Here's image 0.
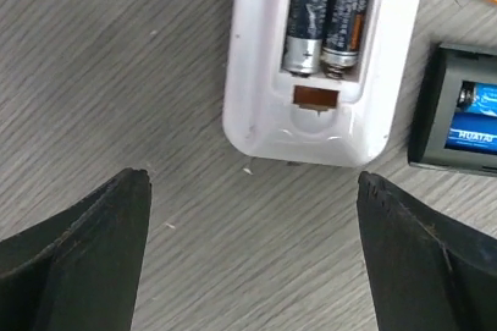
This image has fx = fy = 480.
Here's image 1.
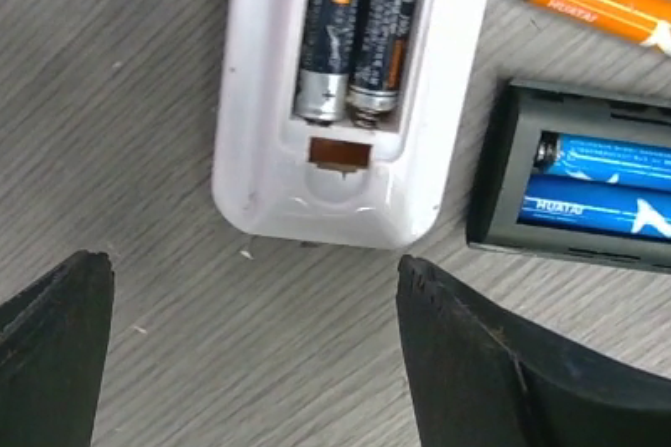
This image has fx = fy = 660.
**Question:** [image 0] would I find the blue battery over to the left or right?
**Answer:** right

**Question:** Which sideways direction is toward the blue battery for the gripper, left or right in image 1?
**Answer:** right

